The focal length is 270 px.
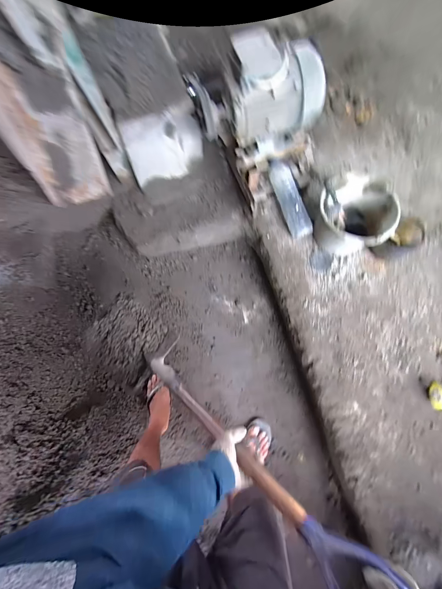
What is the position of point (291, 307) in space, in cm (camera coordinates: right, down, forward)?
(26.0, 5.0, 101.9)

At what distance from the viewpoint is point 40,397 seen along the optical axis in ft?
3.349

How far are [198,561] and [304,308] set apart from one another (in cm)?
74.6

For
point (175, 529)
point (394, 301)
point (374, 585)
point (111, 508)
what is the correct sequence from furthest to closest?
1. point (394, 301)
2. point (374, 585)
3. point (175, 529)
4. point (111, 508)

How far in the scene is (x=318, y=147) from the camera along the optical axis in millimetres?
1207

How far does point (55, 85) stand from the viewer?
54.8cm

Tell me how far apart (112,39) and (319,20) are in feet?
3.395

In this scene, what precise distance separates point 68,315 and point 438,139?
1.739 metres

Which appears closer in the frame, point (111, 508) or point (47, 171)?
point (111, 508)

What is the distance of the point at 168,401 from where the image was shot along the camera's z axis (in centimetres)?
106.5

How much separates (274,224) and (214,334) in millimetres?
510

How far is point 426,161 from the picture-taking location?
1.150 metres

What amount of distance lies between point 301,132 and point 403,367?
0.871m

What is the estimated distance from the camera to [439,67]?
47.95 inches

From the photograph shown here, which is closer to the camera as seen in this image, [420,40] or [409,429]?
[409,429]

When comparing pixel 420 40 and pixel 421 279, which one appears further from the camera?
pixel 420 40

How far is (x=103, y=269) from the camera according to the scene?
1.247 meters

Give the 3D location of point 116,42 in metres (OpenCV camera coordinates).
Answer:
(-0.357, -0.859, 0.934)

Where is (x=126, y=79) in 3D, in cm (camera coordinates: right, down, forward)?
(-30.1, -68.7, 87.7)

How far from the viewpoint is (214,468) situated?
0.535 m

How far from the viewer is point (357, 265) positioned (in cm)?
104.4

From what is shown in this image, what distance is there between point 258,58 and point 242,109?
120 mm

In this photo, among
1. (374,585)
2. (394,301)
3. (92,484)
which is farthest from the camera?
(394,301)
